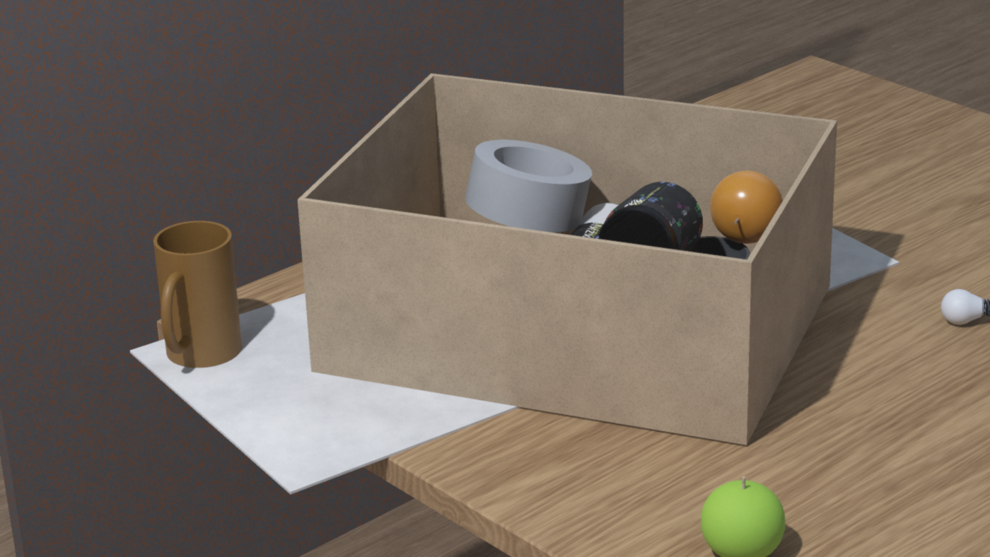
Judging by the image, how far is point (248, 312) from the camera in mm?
2057

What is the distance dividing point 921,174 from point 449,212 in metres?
0.505

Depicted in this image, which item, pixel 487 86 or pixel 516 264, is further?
pixel 487 86

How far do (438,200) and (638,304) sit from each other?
16.82 inches

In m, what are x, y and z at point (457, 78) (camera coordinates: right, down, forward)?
(-0.036, -0.193, 2.109)

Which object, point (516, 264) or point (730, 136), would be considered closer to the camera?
point (516, 264)

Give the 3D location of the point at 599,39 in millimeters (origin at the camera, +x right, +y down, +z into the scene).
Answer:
(135, -308, 2824)

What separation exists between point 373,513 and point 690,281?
1144mm

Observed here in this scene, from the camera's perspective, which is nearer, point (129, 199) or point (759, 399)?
point (759, 399)

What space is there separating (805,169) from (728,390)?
223mm

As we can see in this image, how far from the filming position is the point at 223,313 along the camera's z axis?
1951 millimetres

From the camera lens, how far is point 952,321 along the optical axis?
6.528 feet

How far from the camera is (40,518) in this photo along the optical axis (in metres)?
2.459

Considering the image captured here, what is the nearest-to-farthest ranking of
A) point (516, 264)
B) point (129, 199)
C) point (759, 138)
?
point (516, 264) → point (759, 138) → point (129, 199)

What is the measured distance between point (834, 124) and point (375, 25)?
2.440 feet

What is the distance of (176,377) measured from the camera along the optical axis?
1.950 metres

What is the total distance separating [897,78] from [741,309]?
7.984 feet

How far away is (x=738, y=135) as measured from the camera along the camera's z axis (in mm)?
2027

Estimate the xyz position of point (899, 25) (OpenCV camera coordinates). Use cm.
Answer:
(80.3, -50.2, 434.4)

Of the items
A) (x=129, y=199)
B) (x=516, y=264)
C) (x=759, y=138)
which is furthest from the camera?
(x=129, y=199)

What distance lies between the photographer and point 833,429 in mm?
1843

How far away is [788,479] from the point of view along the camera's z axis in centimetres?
177.6

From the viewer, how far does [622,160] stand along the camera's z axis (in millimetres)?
2083
